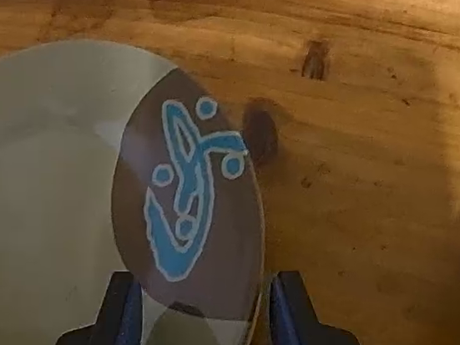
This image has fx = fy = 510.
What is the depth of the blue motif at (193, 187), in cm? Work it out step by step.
Actual span ≈ 4.0 cm
Edges: (177, 281), (203, 134)
Apparent span = √((203 - 177)² + (281 - 134)²) = 149 px
Depth = focal length · actual span / apparent span = 510 · 4.0 / 149 = 13.7 cm
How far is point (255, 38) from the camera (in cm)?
20.3
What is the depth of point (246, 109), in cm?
18.7
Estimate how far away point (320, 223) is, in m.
0.161
